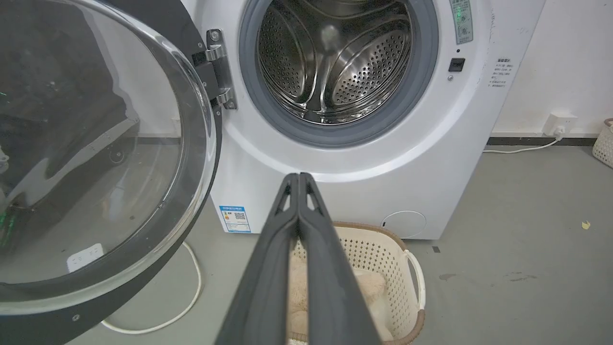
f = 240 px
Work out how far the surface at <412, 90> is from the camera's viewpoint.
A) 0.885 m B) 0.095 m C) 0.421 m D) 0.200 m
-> C
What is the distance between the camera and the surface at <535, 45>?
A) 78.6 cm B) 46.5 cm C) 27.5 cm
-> A
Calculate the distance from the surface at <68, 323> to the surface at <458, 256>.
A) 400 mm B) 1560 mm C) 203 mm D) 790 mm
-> D
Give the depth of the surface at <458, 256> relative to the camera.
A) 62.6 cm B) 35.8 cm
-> A
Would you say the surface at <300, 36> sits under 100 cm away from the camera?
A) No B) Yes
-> B
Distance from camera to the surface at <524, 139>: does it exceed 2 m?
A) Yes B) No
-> B
